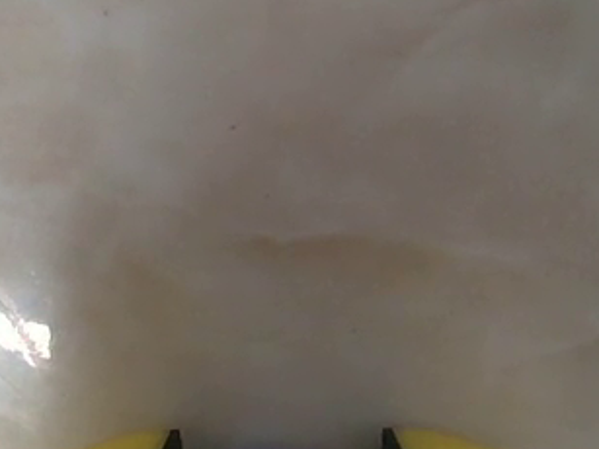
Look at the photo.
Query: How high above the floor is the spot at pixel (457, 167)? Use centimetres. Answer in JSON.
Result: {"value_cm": 0.0}
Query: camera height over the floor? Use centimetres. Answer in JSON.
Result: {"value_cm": 8.1}
